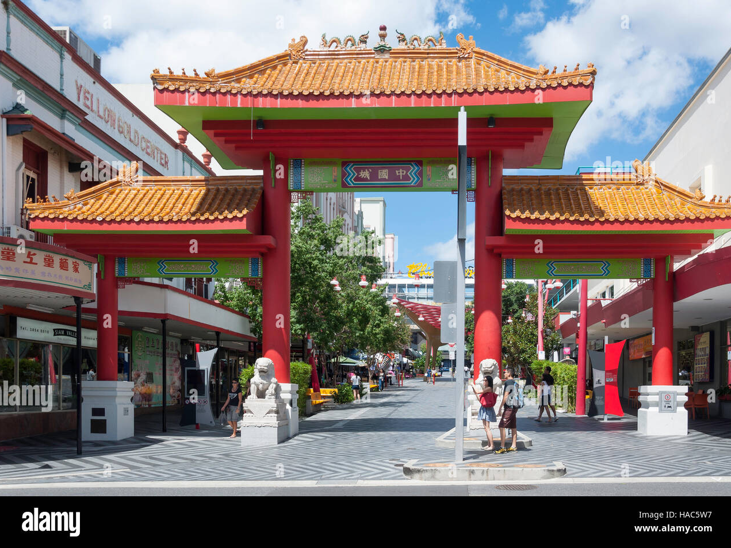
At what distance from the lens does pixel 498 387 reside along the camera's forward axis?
1575cm

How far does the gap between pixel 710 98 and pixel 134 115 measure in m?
20.0

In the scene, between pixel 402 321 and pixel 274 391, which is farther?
pixel 402 321

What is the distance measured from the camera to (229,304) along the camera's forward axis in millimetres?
34198

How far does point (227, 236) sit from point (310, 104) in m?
3.66

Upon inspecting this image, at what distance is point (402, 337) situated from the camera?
71431mm

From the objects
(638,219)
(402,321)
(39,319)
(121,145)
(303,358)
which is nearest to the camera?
(638,219)

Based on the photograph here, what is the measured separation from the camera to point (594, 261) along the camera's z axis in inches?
740

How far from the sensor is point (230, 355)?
41.0 m

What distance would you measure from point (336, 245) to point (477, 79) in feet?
58.5

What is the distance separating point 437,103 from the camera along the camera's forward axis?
55.1 ft

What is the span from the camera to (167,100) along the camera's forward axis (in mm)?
17039

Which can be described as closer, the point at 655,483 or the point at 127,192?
the point at 655,483

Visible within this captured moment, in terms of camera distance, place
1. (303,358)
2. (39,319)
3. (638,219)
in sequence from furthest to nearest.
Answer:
(303,358), (39,319), (638,219)

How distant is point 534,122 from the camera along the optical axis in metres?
17.6

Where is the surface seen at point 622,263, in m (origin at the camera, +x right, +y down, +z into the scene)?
(6.15, -0.26, 18.85)

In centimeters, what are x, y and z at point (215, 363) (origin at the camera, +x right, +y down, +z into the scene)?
(-687, 408, 3601)

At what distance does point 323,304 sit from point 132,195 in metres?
13.8

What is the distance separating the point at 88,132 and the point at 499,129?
13.2 meters

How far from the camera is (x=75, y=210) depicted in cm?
1839

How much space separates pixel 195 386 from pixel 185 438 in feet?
10.6

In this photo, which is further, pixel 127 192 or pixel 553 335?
pixel 553 335

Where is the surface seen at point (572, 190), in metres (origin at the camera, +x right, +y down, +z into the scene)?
(5.06, -2.04, 19.19)
